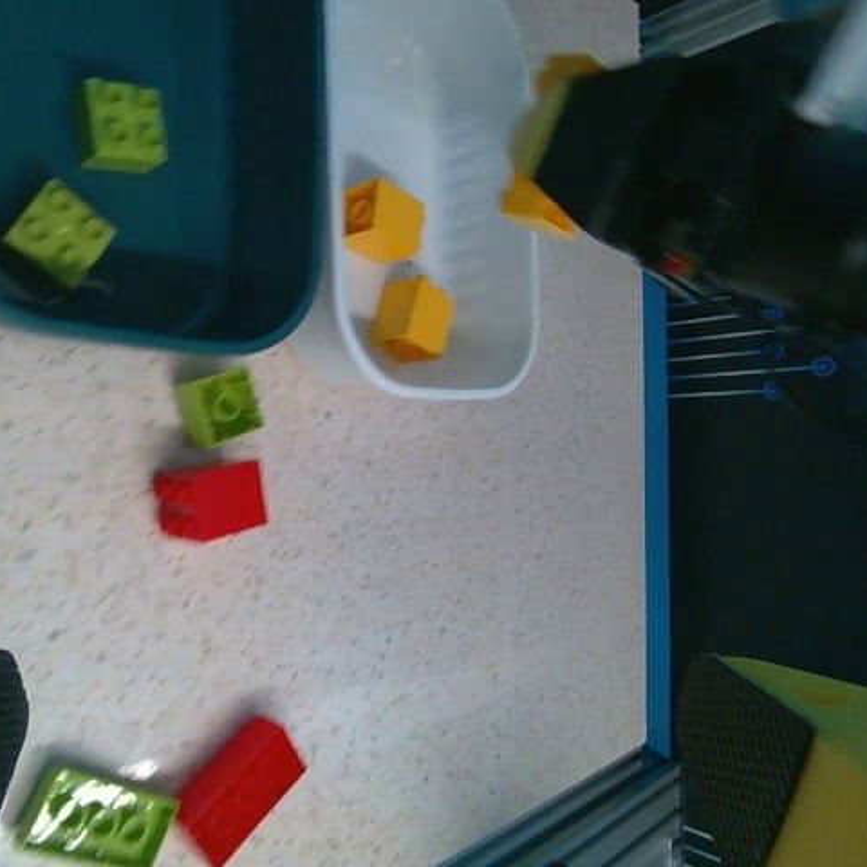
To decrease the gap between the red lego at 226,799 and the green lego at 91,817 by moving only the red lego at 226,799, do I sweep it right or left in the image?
left

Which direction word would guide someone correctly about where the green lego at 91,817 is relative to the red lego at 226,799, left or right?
left

